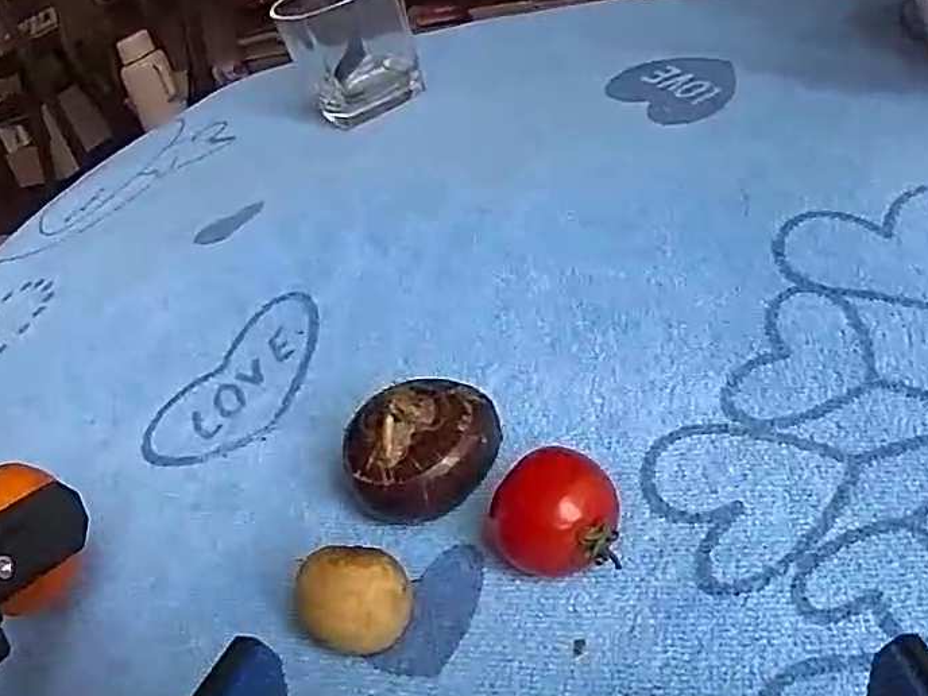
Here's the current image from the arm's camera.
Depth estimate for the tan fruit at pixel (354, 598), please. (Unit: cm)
I'd say 17.2 cm.
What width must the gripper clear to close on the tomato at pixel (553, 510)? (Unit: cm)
The tomato at pixel (553, 510): about 2.9 cm.
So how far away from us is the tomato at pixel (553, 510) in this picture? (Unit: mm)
I'd say 176 mm.
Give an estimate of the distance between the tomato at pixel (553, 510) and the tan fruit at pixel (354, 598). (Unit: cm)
I'd say 4.7 cm.
